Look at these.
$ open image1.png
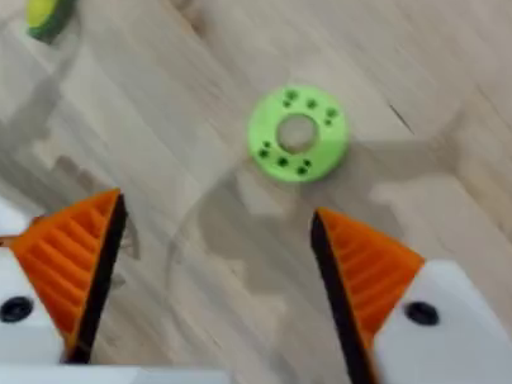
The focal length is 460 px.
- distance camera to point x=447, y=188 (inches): 17.3
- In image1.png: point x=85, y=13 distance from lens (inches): 17.4
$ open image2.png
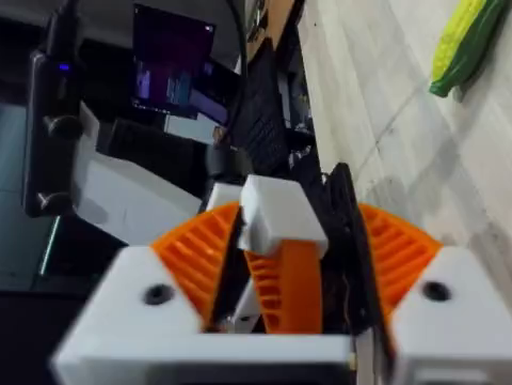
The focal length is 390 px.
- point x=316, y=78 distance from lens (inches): 25.4
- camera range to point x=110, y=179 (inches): 10.9
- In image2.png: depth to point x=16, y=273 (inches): 151.3
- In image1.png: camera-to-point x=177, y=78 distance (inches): 17.4
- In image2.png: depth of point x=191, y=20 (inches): 68.9
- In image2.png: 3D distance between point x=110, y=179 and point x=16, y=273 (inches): 166.3
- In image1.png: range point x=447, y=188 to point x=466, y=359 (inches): 14.0
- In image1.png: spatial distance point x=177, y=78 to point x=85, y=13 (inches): 4.5
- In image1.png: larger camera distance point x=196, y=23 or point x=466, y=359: point x=196, y=23
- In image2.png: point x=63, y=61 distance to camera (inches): 10.3
